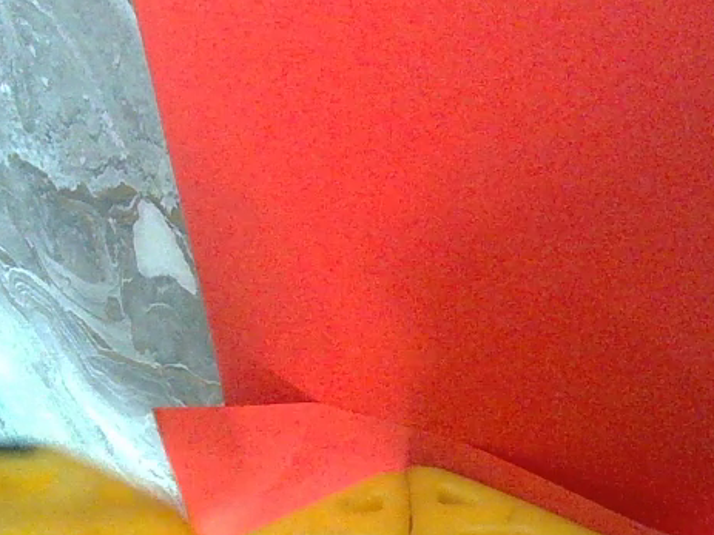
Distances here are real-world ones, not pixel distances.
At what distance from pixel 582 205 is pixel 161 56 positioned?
0.08 m

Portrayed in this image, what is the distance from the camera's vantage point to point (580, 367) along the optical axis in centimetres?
6.7

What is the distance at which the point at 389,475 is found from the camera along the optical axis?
0.285 ft

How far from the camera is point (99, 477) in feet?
0.35

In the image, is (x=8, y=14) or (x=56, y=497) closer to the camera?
(x=56, y=497)

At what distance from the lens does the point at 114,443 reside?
17.9 cm

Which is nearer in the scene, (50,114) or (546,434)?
(546,434)

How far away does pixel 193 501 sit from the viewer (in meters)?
0.13

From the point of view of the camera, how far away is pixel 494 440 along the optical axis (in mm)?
79

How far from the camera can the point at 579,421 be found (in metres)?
0.07

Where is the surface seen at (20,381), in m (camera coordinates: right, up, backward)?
(-0.120, -0.041, -0.224)

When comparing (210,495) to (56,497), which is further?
(210,495)

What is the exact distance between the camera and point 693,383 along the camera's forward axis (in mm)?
58

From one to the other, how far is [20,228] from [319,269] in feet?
0.40

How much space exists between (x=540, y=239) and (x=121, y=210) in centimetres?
9.7

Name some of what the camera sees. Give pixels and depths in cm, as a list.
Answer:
- sheet (512,164): 6.5 cm

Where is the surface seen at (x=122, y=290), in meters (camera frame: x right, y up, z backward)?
(-0.054, -0.005, -0.143)

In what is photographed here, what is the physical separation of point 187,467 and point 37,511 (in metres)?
0.04
